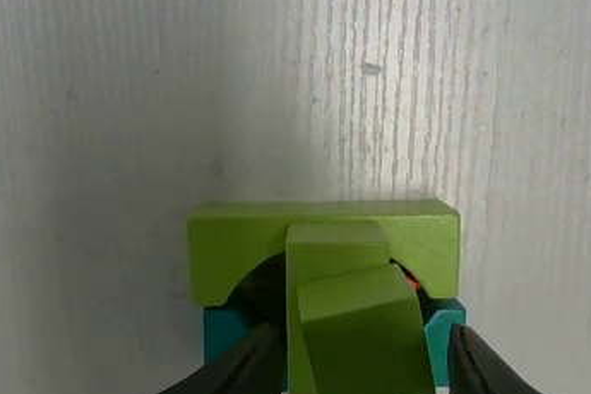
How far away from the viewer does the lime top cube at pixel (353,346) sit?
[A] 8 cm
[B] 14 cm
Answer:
B
